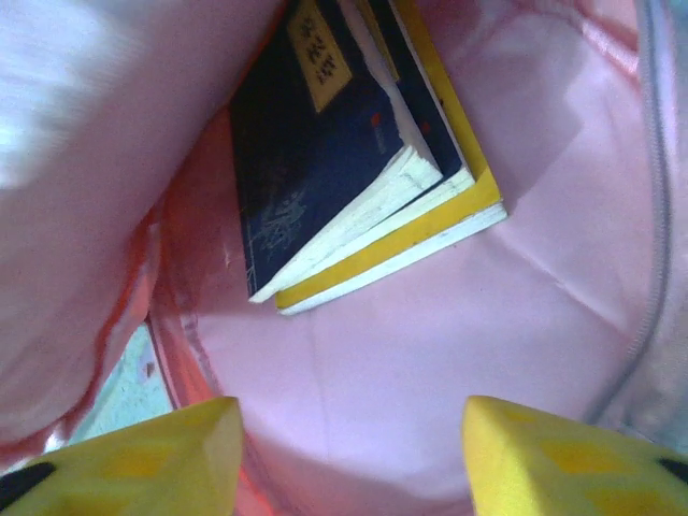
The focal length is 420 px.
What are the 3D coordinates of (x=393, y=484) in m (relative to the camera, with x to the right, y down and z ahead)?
(0.025, 0.113, 0.212)

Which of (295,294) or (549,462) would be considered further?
(295,294)

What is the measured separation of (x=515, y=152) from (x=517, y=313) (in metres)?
0.079

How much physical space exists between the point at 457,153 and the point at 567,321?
9.0 centimetres

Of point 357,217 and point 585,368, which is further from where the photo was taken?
point 357,217

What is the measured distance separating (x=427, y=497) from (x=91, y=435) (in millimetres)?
350

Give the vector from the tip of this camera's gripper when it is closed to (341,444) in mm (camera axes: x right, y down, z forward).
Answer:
(-4, 66, 140)

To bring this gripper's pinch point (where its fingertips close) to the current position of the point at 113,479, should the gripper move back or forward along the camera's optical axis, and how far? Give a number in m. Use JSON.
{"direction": "back", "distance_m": 0.030}

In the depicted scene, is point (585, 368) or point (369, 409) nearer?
point (585, 368)

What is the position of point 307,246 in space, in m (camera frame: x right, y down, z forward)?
(-0.020, -0.008, 0.222)

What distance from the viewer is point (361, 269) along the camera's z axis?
0.746 feet

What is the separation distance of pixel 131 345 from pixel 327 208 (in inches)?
11.46

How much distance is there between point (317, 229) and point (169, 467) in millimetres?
162

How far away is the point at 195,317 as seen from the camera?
12.50 inches

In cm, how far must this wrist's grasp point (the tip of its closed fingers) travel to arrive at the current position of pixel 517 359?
12.4

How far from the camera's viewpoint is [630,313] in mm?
171

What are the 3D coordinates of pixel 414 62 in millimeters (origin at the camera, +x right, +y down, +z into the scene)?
(36, -104, 219)

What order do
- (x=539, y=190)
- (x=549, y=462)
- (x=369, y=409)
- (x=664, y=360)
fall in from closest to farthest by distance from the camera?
(x=549, y=462) < (x=664, y=360) < (x=539, y=190) < (x=369, y=409)

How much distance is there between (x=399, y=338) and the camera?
22.5cm

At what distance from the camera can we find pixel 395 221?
0.214 metres

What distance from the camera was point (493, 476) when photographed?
0.076m

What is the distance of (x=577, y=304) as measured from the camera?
0.182 m

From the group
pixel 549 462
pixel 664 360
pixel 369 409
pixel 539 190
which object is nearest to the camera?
pixel 549 462

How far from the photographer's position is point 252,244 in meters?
0.258

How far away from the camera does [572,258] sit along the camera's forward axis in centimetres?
18.5

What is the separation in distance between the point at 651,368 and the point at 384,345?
4.70 inches

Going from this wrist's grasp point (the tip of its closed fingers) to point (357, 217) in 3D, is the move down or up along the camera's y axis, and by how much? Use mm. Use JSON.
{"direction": "up", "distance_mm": 57}
